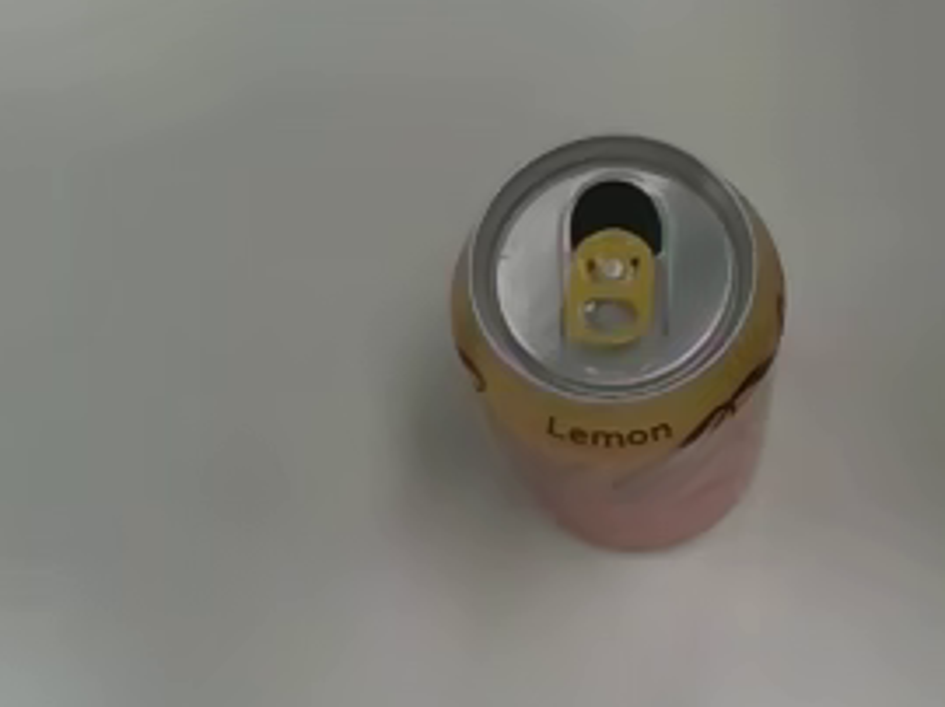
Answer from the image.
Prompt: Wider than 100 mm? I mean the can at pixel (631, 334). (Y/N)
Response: N

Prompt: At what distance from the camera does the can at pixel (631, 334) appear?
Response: 0.254 m

